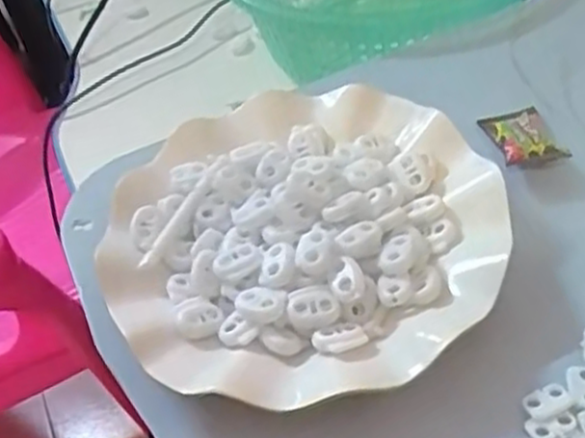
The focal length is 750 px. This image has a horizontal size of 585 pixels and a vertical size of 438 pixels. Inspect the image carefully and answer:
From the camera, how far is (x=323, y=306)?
311 millimetres

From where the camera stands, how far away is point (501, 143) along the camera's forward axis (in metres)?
0.381

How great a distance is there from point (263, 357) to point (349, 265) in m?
0.053

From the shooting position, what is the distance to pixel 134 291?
0.334 metres

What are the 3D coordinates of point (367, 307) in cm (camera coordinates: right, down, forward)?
(3.2, 3.7, 31.9)

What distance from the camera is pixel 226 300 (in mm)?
335

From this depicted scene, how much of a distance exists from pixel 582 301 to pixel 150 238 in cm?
19.3

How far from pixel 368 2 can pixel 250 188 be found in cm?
36.4

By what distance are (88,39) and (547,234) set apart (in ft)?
1.529

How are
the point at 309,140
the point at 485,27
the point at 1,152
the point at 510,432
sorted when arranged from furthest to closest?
1. the point at 1,152
2. the point at 485,27
3. the point at 309,140
4. the point at 510,432

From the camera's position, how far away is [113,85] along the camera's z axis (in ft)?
2.044

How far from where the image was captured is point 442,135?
372 mm

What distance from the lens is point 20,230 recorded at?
1.027 m

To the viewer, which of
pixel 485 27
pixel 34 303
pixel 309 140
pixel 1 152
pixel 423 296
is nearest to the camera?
pixel 423 296

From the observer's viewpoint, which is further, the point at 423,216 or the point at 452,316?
the point at 423,216

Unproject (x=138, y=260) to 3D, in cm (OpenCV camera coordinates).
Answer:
(-7.0, 1.9, 34.1)

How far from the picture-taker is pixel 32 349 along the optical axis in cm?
70.6

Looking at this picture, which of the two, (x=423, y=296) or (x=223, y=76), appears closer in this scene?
(x=423, y=296)

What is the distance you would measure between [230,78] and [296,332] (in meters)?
0.378

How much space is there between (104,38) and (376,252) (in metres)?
0.442

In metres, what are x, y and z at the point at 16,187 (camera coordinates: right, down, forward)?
(-0.367, -0.042, 1.002)

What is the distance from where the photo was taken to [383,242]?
33.0cm
